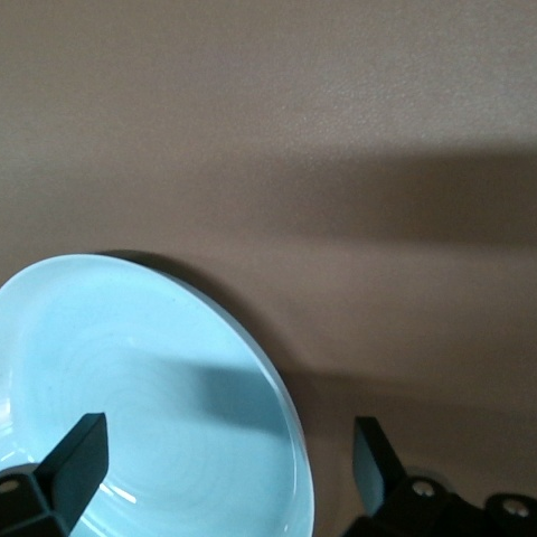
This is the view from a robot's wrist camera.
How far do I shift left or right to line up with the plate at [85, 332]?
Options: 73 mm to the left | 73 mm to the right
73 mm to the left
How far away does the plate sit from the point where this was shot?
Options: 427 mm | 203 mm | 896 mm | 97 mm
203 mm
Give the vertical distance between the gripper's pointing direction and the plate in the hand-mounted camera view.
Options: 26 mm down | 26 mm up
26 mm up
